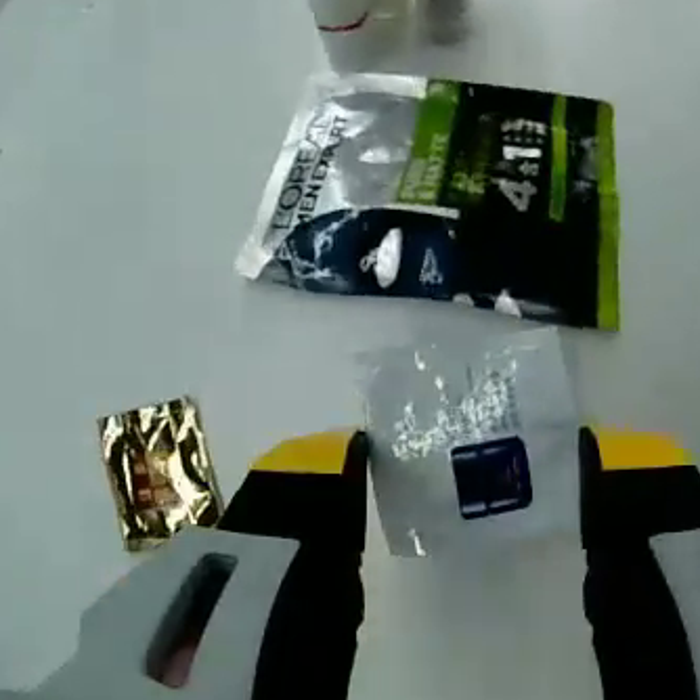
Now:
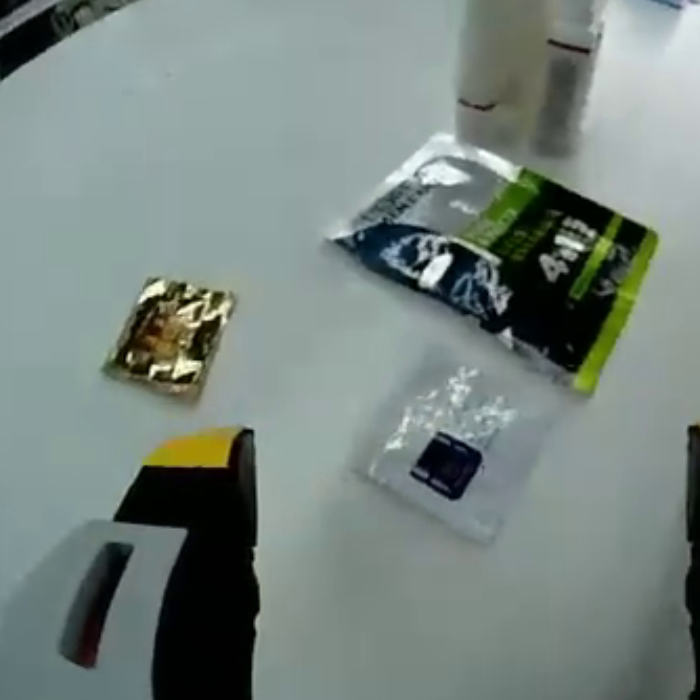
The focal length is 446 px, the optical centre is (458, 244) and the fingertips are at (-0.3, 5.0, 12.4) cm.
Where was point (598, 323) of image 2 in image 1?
[594, 240]
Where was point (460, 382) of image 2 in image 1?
[466, 380]
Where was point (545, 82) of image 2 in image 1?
out of view
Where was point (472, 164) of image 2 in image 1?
[367, 96]
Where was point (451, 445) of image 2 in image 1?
[478, 454]
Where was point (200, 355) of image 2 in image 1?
[201, 483]
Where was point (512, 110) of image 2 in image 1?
[387, 10]
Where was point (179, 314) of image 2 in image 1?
[152, 449]
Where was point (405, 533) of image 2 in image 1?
[481, 570]
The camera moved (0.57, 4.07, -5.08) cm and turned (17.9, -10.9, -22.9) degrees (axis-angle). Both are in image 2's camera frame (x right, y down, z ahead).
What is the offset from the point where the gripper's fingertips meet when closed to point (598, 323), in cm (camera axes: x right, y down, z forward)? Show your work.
Same point in image 1: (594, 240)
Lens distortion: small
Without the rotation = (594, 240) rotated by (-17.9, 10.9, 22.9) degrees = (664, 468)
Parallax in y = 468 - 323 = 145 px
Pixels from centre = 468 - 244 = 224 px
Depth = (focal length × move down - pixels from centre × move ahead) / parallax = (446 × 4.07 - 224 × (-5.08)) / 145 = (1815.22 - (-1137.92)) / 145 = 2953.14 / 145 = 20.4 cm
Right of the camera ≈ 6.7 cm
Down from the camera ≈ 3.8 cm
Offset = (right, down, depth) - fingertips = (6.7, 3.8, 20.4) - (-0.3, 5.0, 12.4) = (7.0, -1.2, 8.0) cm
Would closing now pinch that exact spot? no
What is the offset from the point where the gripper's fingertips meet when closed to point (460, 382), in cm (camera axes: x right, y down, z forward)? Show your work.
Same point in image 1: (466, 380)
Lens distortion: small
Without the rotation = (466, 380) rotated by (-17.9, 10.9, 22.9) degrees = (464, 562)
Parallax in y = 562 - 382 = 180 px
Pixels from centre = 562 - 244 = 318 px
Depth = (focal length × move down - pixels from centre × move ahead) / parallax = (446 × 4.07 - 318 × (-5.08)) / 180 = (1815.22 - (-1615.44)) / 180 = 3430.66 / 180 = 19.1 cm
Right of the camera ≈ 0.1 cm
Down from the camera ≈ 6.1 cm
Offset = (right, down, depth) - fingertips = (0.1, 6.1, 19.1) - (-0.3, 5.0, 12.4) = (0.4, 1.1, 6.7) cm
Would closing now pinch that exact spot? no
